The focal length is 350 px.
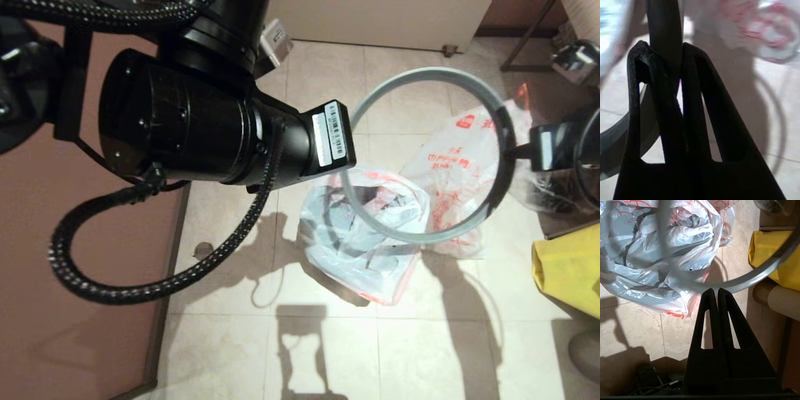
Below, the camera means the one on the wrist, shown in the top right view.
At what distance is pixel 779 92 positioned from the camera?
0.601 meters

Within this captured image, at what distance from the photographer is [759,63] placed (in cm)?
58.4

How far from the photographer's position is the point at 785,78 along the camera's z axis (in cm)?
59.2

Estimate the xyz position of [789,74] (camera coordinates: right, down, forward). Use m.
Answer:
(0.142, -0.044, 0.589)

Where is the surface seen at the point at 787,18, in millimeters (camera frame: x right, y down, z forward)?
(114, -109, 472)

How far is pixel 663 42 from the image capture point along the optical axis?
0.118m

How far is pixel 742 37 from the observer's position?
0.497m

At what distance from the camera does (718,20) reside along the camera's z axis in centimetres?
47.9

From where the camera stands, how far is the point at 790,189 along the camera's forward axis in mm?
670

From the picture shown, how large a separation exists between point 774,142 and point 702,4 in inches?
11.05

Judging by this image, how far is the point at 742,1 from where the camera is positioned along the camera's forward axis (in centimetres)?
45.0

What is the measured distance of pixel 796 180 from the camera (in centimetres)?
66.2

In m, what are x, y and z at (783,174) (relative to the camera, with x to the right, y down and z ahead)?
(0.144, 0.129, 0.659)
